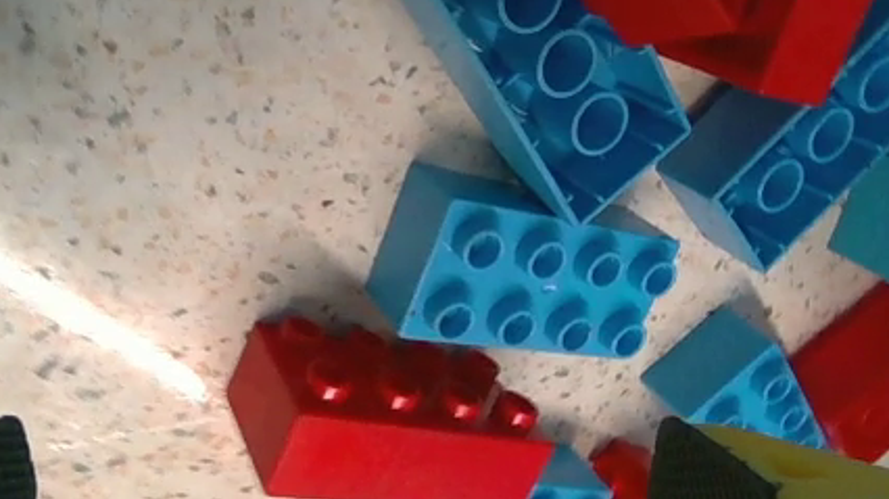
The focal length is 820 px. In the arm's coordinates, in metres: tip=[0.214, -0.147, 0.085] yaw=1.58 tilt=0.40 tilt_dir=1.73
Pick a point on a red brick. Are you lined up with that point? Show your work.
Red brick: pixel (382, 420)
Going straight down, the gripper lands at: (193, 195)
Error right in the image ~ 0.027 m
Error up in the image ~ -0.039 m
Image right, in the arm's axes = (cos(yaw), sin(yaw)) = (cos(1.58), sin(1.58)) = (-0.009, 1.000)
Image up, in the arm's axes = (-sin(yaw), cos(yaw)) = (-1.000, -0.009)
Move = error right * image right + error up * image up = 0.027 * (-0.009, 1.000) + (-0.039) * (-1.000, -0.009) = (0.039, 0.027) m
New position = tip + move = (0.214, -0.147) + (0.039, 0.027) = (0.253, -0.120) m
Length of the move = sqrt(0.039**2 + 0.027**2) = 0.047 m
Lined up (within 0.02 m)? 0.047 >= 0.02, so no
